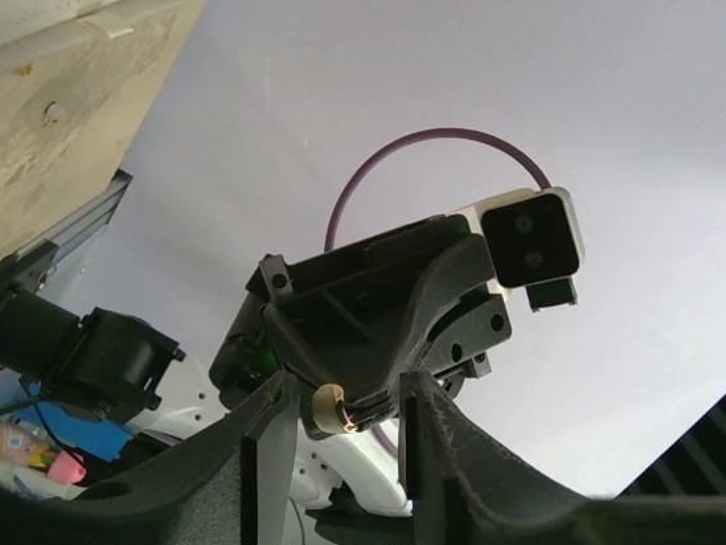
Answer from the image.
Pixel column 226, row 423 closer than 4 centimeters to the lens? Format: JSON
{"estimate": false}
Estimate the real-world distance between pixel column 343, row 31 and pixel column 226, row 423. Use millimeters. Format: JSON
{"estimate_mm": 653}
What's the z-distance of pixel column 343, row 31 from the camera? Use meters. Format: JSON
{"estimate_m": 0.676}
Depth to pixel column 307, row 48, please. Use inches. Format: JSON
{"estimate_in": 26.8}
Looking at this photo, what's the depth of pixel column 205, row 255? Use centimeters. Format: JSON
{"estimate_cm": 77.8}
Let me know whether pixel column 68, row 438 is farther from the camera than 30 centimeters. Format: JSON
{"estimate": true}
